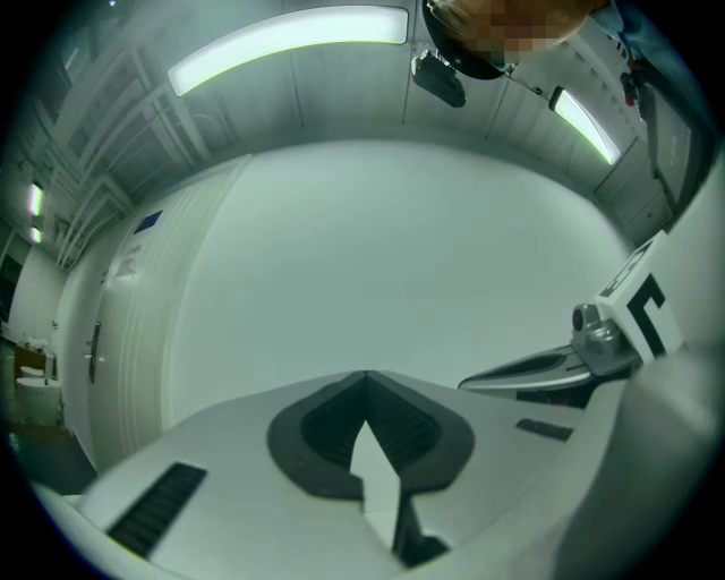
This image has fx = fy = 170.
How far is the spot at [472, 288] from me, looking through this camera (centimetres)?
Close to 37.1 centimetres.
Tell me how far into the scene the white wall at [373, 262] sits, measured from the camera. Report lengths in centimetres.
Somewhere near 39.5 centimetres.
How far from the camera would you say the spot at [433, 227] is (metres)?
I'd say 0.441 metres.
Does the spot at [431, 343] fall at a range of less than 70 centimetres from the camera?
Yes
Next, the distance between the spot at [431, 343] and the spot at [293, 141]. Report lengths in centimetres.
Estimated: 107.2 centimetres.
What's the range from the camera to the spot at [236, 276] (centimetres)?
37.8 centimetres, roughly.
